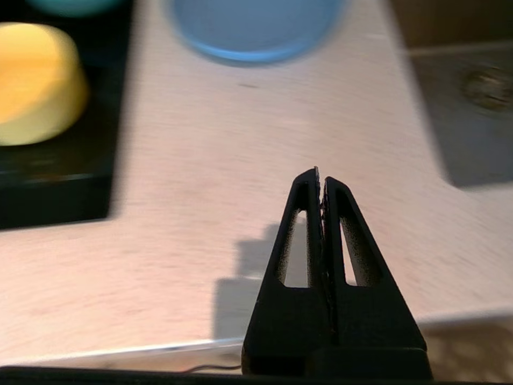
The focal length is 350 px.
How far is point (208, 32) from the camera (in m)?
0.38
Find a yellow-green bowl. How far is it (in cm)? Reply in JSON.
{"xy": [8, 84], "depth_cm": 33.6}
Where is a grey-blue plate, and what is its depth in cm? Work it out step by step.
Pixel: (256, 27)
Endpoints: (179, 32), (329, 32)
Size in the image = 329 - 179 = 150 px
Real size ~ 15.4 cm
Depth = focal length * real size / size in the image = 350 * 15.4 / 150 = 35.9 cm
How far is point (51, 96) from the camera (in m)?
0.29
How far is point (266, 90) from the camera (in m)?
0.35
